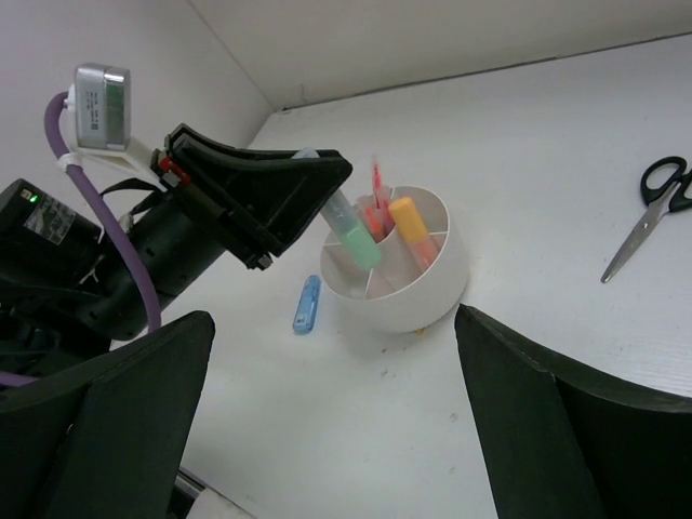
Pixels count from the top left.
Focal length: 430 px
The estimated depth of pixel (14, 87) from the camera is 645 millimeters.
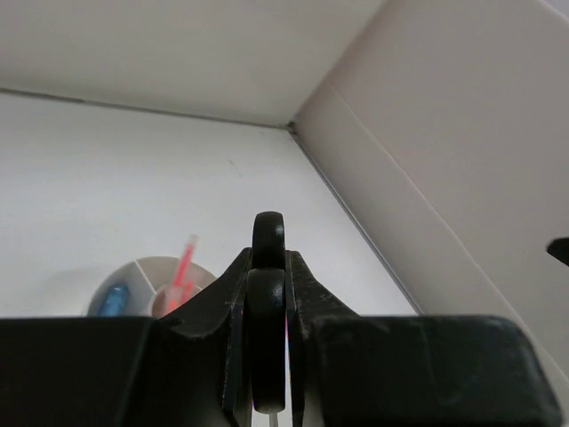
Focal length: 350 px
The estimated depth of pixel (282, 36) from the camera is 668 millimeters.
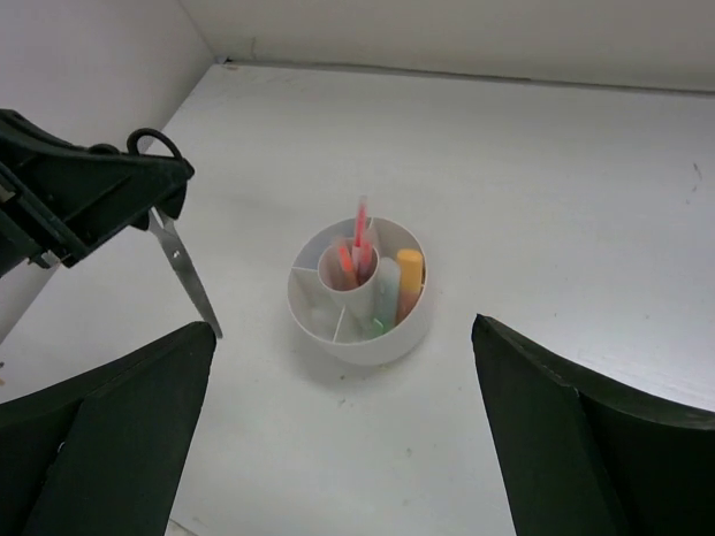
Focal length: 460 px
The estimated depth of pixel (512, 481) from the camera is 112 millimeters.
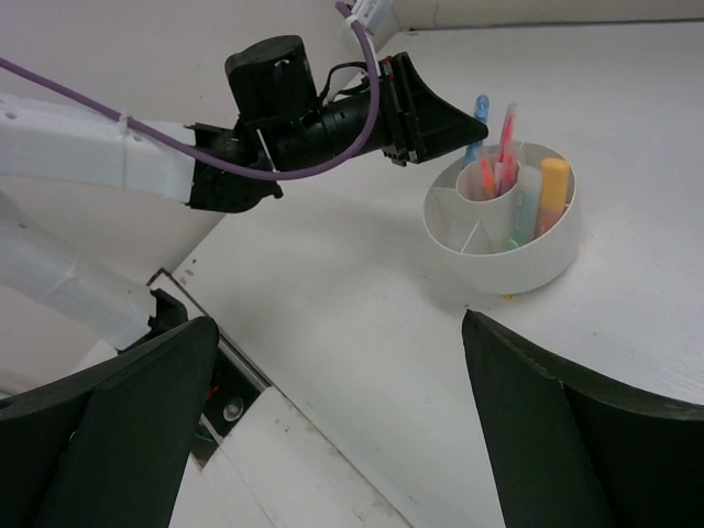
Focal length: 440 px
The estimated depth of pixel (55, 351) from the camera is 742 millimeters.
